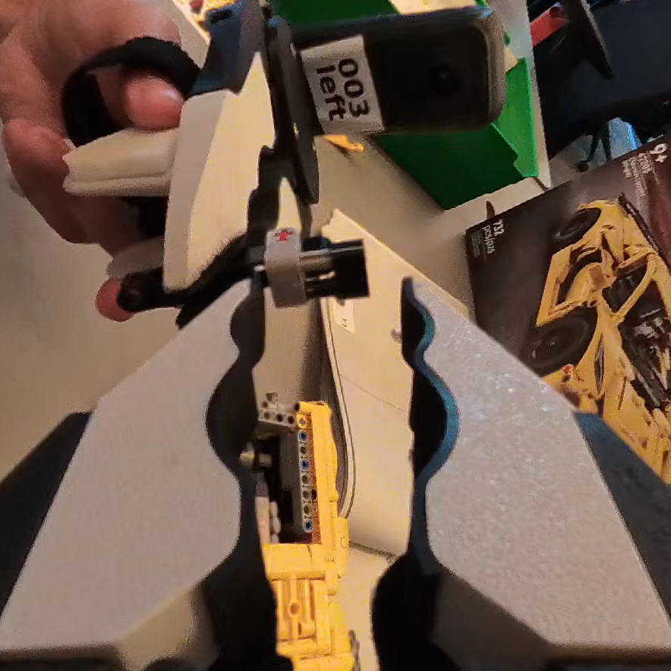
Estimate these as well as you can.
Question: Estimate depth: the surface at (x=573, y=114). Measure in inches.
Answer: 48

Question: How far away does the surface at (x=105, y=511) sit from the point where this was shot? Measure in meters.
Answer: 0.08

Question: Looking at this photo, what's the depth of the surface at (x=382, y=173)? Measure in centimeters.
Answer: 59

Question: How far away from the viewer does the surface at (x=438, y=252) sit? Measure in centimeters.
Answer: 62

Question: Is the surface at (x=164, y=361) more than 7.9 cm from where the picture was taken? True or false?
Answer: true

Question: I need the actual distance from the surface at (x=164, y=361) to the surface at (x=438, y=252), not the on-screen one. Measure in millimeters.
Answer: 542

